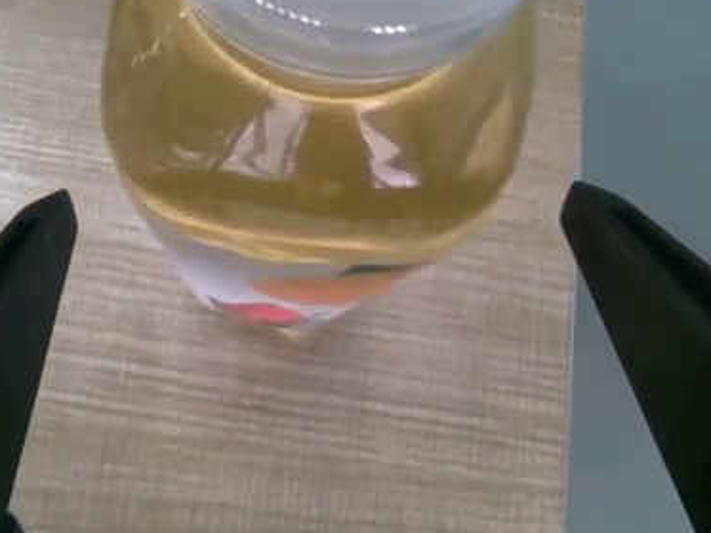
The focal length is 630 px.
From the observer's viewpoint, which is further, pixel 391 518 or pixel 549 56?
pixel 549 56

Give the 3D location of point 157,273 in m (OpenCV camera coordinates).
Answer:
(-0.070, 0.002, 0.213)

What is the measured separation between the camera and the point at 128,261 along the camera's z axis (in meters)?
0.212

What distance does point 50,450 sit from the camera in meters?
0.195

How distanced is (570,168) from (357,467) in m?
0.138

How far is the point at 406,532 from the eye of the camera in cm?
20.8

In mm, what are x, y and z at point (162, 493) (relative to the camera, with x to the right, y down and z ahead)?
(-62, 74, 198)

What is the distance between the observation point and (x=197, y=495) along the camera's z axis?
0.200 metres

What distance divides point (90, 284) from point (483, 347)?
139 millimetres

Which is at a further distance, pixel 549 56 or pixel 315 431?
pixel 549 56

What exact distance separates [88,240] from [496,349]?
0.149 m

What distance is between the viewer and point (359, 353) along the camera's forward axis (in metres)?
0.218

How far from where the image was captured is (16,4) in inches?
8.88

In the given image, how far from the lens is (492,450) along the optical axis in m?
0.219

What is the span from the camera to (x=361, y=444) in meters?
0.212

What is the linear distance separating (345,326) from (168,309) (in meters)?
0.062

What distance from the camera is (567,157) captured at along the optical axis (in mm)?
250

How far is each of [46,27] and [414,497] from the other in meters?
0.220

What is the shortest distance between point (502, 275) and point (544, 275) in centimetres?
1.6

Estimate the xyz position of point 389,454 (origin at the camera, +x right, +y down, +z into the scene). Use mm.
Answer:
(11, 62, 213)
